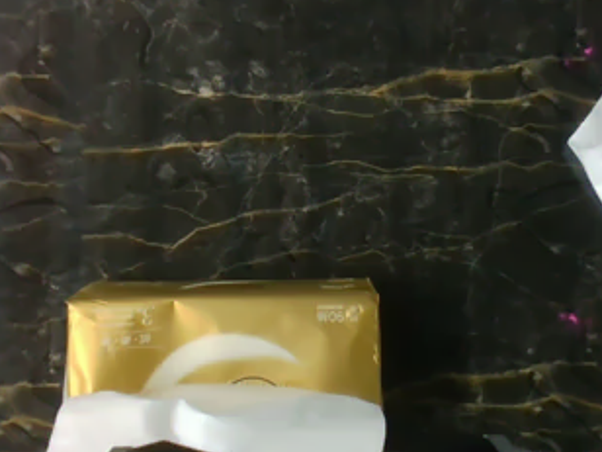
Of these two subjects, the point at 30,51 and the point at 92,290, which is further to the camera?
the point at 30,51

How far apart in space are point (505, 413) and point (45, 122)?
261 millimetres

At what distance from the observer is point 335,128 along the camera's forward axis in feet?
1.39

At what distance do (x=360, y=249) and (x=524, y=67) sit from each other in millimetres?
119

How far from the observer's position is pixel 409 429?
0.43 m

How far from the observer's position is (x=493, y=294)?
425 millimetres

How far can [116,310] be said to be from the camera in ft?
1.22

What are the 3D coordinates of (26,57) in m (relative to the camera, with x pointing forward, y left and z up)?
(0.424, 0.131, 0.080)

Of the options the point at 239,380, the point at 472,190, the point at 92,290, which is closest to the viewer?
the point at 239,380

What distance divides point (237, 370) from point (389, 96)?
151mm

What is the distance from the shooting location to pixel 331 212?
42.6 centimetres

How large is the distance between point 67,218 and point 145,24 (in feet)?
0.33

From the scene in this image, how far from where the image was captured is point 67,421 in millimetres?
337

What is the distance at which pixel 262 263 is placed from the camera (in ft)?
1.40

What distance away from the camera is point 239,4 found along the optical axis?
42.3 cm

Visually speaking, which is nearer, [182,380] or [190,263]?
[182,380]

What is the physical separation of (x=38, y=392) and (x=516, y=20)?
29.1 cm

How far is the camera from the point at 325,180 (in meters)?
0.42

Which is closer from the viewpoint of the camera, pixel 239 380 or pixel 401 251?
pixel 239 380

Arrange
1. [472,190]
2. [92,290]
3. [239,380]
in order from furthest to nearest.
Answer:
[472,190]
[92,290]
[239,380]

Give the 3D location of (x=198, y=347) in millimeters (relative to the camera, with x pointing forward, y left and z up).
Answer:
(373, 43, -51)

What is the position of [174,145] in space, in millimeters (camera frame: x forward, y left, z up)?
(425, 61, 39)

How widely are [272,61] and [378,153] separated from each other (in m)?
0.07
